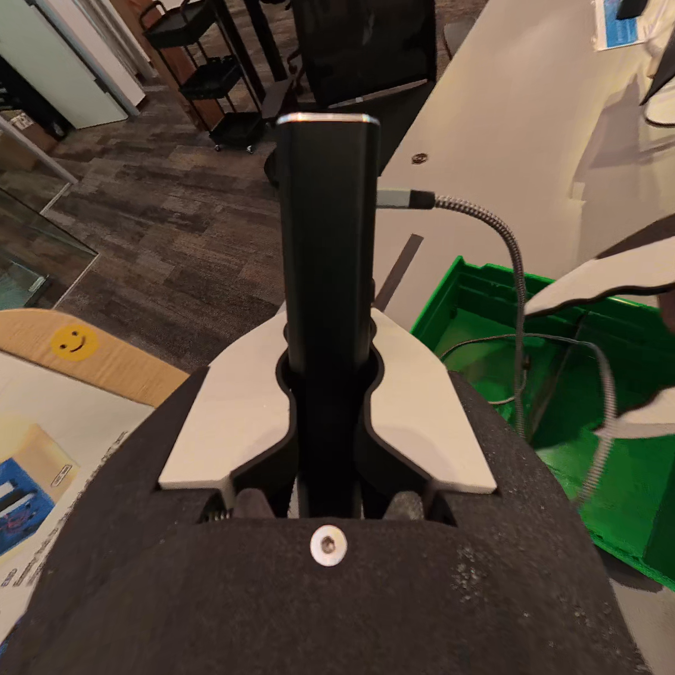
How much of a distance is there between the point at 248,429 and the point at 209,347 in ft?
5.080

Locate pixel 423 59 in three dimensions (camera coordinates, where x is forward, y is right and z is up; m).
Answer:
(1.059, 0.299, 0.988)

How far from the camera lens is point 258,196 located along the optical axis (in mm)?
1872

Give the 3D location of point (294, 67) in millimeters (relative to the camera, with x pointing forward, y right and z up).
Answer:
(2325, -347, 2125)

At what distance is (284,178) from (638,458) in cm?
44.4

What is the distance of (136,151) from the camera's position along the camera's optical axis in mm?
2686

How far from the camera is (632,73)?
0.569m

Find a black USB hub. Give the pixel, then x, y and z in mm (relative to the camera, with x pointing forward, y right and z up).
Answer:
(324, 224), at (67, -3, 26)

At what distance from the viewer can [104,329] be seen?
5.865 ft

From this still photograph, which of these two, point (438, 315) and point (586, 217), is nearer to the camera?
point (438, 315)

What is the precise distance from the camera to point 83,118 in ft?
10.614

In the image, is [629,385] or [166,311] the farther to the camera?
[166,311]

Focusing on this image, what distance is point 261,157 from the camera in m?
2.039

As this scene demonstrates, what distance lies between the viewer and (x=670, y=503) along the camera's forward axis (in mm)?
295

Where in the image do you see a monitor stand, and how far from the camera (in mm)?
(668, 108), 515 mm

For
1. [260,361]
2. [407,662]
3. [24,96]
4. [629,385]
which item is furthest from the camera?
[24,96]

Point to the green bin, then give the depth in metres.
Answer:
(474, 286), 0.392 metres

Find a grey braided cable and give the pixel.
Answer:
[515,263]

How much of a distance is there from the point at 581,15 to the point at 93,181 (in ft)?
11.587

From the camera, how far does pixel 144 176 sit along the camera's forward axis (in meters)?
2.440
